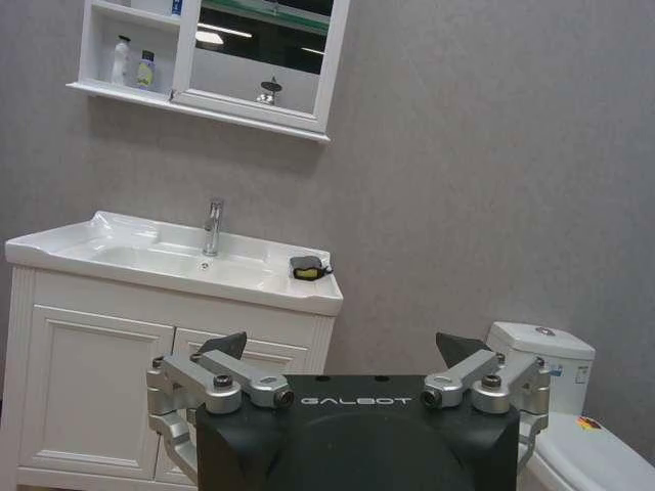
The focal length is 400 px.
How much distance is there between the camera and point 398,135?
1377 mm

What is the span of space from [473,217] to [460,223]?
0.176ft

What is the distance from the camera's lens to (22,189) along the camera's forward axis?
1.306 m

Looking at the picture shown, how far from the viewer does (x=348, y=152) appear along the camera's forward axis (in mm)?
1372

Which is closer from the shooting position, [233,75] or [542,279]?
[233,75]

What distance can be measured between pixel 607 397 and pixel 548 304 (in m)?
0.507

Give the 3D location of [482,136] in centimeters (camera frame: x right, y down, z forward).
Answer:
(56.9, -39.6, 140.0)

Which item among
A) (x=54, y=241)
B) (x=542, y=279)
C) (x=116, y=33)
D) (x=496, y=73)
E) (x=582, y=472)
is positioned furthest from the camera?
(x=542, y=279)

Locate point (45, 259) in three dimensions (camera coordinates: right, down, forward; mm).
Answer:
(-634, 25, 908)

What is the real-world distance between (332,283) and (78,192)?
0.910m

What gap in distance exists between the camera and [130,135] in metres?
1.305

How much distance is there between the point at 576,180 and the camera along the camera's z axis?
1453mm

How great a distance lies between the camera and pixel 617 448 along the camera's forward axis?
4.151 feet

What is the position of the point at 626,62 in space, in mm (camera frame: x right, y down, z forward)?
(1081, -657, 1394)

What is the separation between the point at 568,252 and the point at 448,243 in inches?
18.69

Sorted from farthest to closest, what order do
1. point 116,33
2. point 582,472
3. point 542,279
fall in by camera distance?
point 542,279 > point 116,33 > point 582,472

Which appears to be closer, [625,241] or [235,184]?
[235,184]

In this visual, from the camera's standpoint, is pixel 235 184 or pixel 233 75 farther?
pixel 235 184

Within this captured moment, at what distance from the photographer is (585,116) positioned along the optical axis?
141.5 centimetres

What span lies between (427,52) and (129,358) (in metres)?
1.298

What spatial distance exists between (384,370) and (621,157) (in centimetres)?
118.8

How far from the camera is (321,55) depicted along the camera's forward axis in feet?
4.045

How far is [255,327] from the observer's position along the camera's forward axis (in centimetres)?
97.0
